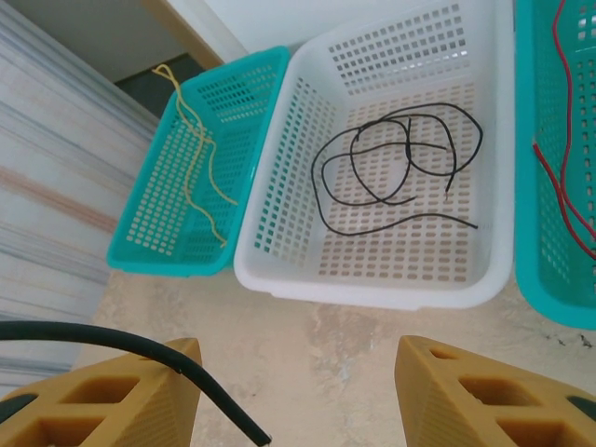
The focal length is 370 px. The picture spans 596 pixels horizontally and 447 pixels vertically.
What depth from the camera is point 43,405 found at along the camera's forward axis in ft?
0.20

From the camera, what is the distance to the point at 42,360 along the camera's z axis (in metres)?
0.69

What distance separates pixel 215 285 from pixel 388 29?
1.370 ft

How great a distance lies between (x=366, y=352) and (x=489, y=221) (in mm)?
181

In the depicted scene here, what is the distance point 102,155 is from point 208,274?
52.1cm

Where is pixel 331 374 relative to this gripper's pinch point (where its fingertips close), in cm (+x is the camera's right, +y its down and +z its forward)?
(3.9, 13.3, 30.4)

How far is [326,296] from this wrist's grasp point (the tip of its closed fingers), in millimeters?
231

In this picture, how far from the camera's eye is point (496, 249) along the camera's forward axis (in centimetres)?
26.0

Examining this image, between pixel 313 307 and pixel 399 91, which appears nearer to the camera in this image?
pixel 313 307

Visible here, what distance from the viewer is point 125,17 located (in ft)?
8.73

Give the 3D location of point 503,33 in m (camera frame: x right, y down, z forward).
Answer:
(0.190, -0.172, 0.333)

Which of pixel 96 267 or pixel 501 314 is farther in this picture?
pixel 96 267

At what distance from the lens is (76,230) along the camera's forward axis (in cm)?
73.8

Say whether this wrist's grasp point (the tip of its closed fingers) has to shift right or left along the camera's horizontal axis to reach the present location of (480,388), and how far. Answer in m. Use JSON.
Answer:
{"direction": "right", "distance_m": 0.036}

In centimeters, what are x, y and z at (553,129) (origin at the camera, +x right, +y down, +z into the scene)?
(22.7, -8.0, 32.0)

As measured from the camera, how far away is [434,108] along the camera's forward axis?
459mm

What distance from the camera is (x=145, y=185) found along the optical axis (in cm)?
60.0

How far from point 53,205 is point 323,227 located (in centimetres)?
55.5

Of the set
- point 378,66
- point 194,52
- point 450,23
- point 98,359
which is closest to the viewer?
point 450,23

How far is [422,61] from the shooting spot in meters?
0.46

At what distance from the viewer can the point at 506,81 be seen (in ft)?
1.02

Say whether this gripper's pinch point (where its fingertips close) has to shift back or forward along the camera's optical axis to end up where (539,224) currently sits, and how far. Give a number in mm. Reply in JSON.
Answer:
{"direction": "forward", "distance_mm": 163}

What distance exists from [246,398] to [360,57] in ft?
1.50

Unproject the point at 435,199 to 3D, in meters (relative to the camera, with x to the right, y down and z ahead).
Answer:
(0.155, -0.024, 0.408)

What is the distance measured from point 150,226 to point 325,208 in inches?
11.82

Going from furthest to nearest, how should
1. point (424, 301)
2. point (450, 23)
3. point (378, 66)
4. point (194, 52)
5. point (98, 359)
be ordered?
point (194, 52) > point (98, 359) > point (378, 66) > point (450, 23) > point (424, 301)

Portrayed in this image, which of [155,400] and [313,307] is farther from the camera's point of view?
[313,307]
